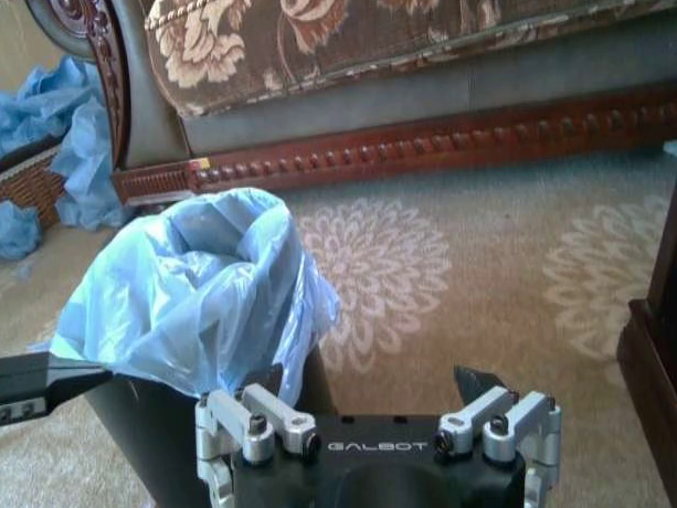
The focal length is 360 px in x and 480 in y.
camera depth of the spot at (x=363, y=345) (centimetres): 60.0
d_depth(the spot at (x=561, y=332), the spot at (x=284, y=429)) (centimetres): 39.9
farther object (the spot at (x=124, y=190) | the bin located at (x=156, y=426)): spot at (x=124, y=190)
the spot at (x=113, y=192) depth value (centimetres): 114.8
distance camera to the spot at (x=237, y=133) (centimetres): 86.4
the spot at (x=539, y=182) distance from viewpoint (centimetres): 79.2
